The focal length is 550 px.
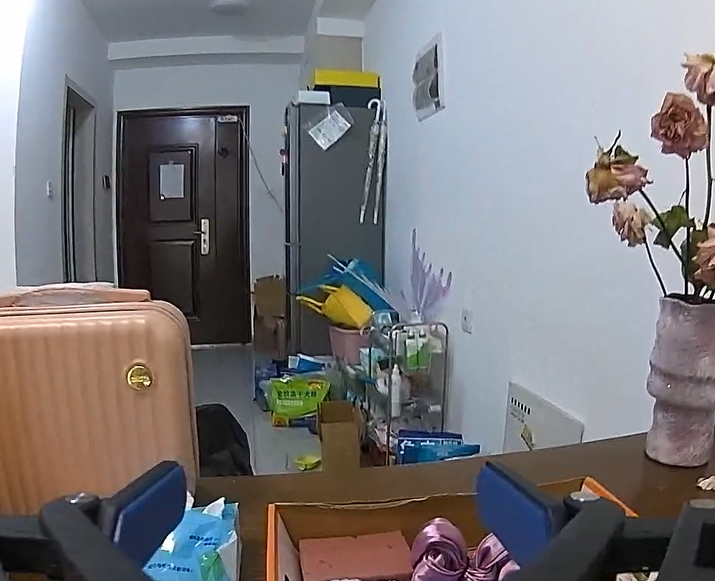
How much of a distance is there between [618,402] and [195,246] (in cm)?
416.3

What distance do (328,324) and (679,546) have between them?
3.151 m

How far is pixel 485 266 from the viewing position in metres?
1.939

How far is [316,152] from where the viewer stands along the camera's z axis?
3.141 m

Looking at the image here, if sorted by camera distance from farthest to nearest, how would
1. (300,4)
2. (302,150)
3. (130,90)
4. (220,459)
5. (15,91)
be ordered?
(130,90) > (300,4) > (302,150) > (15,91) > (220,459)

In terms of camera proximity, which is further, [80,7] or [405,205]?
[80,7]

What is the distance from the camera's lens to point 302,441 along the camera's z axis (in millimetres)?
2740

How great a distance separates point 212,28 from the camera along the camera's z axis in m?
4.080

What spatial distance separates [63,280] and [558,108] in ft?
10.186

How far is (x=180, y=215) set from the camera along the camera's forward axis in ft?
15.391

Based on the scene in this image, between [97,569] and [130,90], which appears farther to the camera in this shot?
[130,90]

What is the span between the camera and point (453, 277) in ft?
7.367

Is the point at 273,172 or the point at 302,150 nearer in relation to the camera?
the point at 302,150

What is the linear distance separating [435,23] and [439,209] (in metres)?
0.858

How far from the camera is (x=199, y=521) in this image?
446 mm

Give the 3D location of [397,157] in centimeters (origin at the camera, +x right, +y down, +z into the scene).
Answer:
(22.2, -73.6, 299.4)

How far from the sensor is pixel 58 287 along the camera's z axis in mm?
584

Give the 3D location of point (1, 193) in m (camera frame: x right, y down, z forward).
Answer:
(-1.765, -0.519, 2.318)

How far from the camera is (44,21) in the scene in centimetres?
253.7

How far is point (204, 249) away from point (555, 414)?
3901 millimetres

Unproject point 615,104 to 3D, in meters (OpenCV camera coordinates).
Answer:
(0.611, -0.448, 1.154)

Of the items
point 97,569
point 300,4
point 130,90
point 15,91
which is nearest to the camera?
point 97,569

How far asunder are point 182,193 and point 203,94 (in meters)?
0.920
